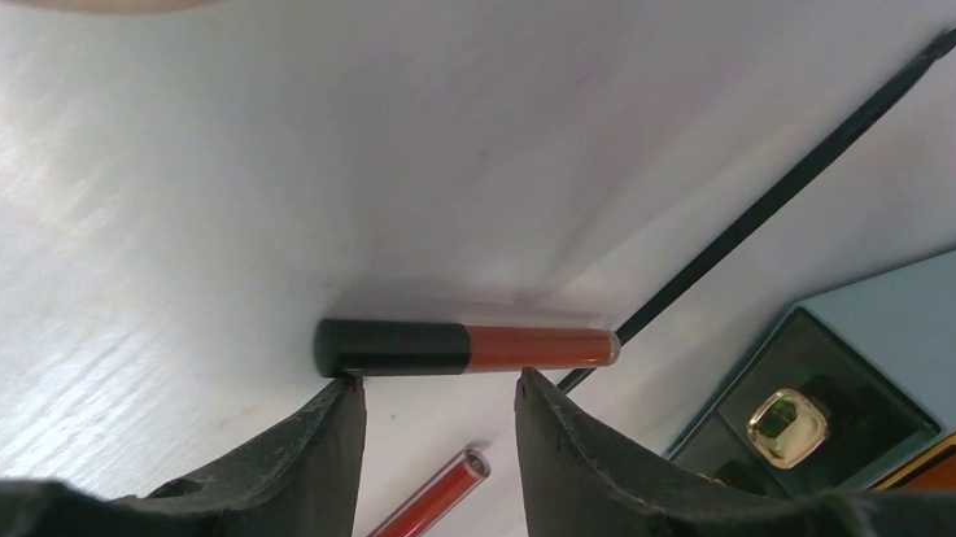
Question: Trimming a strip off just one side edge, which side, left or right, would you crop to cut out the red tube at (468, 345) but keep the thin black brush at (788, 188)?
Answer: Left.

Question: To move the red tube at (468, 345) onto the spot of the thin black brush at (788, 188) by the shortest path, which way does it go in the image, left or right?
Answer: Right.

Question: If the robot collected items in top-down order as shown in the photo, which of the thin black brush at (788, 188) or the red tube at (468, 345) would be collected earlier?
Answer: The thin black brush.

